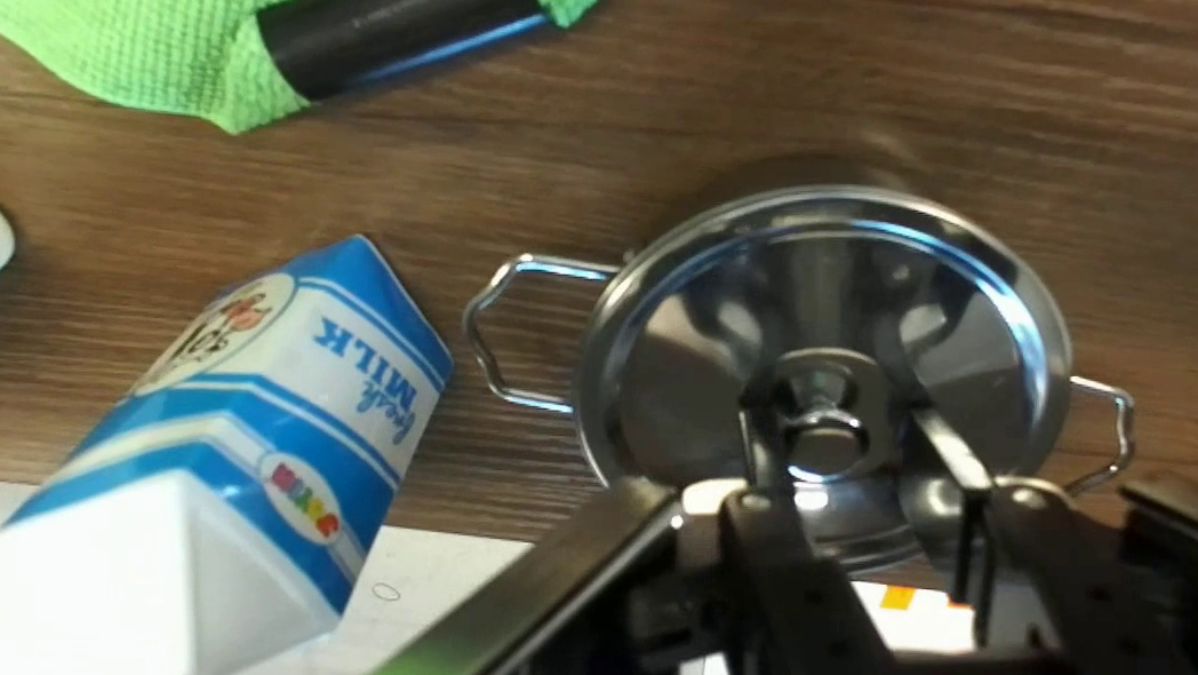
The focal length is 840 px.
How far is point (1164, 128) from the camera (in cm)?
17.7
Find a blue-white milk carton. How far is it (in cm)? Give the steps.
Position in the image: (290, 420)
Edges: (92, 431), (312, 639)
Size in the image = sqrt((312 - 92)**2 + (639 - 431)**2) = 303 px
True size ~ 5.4 cm
Distance from the camera = focal length * true size / size in the image = 840 * 5.4 / 303 = 15.0 cm
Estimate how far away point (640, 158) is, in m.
0.18
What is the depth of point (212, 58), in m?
0.17
